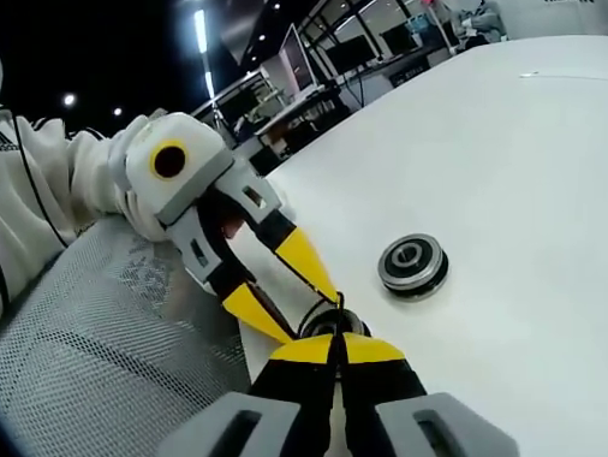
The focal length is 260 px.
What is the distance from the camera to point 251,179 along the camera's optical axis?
17.7cm

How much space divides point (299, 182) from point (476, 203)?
321mm

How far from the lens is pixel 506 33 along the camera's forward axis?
1.011 metres

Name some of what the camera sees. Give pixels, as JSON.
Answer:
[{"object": "rubber ring", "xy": [322, 318]}]

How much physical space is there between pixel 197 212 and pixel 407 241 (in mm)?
152

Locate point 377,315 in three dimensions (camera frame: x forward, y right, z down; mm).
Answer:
(147, 45, 55)

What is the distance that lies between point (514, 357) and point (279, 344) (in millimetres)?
155

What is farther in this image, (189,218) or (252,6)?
(252,6)

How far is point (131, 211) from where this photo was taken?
23.6cm

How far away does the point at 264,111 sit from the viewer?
3.922 m

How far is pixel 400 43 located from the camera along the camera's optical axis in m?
2.427

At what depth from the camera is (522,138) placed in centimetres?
17.0

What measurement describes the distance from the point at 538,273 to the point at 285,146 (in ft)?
13.296

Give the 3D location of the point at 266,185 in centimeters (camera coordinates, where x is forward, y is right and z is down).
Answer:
(17.2, -2.6, -2.9)

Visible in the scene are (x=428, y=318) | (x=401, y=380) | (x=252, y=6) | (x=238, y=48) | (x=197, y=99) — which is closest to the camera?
(x=401, y=380)

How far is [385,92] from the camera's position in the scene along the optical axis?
1860mm

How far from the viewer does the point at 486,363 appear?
0.272 ft

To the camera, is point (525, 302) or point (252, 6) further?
point (252, 6)
